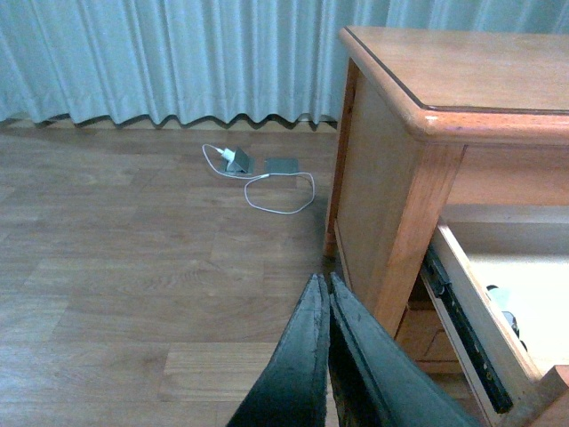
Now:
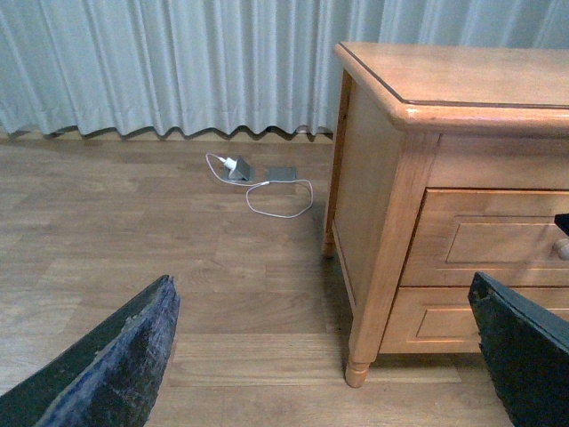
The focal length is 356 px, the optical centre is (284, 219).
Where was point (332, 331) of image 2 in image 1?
hidden
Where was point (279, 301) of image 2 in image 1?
[277, 306]
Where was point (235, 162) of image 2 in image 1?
[233, 153]
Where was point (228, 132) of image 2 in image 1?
[226, 121]
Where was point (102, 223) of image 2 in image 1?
[93, 220]
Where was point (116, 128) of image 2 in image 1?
[109, 116]
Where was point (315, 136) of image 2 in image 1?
[317, 125]
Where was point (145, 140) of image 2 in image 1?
[140, 129]
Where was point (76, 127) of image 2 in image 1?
[68, 115]
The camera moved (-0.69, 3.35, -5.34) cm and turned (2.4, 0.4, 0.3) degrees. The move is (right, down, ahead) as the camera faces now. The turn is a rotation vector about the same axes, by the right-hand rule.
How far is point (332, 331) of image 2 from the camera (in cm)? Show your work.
In image 1: hidden, so can't triangulate
Depth ≈ 75.4 cm
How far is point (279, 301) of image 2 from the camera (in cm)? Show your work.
In image 1: (277, 306)
Lens distortion: small
Corrected for the turn = (277, 306) rotated by (-2.4, -0.4, -0.3) degrees = (275, 322)
Disparity in y = 322 - 301 = 21 px
Pixels from centre = 322 - 219 = 103 px
Depth = (focal length * move down - pixels from centre * move ahead) / disparity = (356 * 3.35 - 103 * (-5.34)) / 21 = (1192.6 - (-550.02)) / 21 = 1742.62 / 21 = 83.0 cm
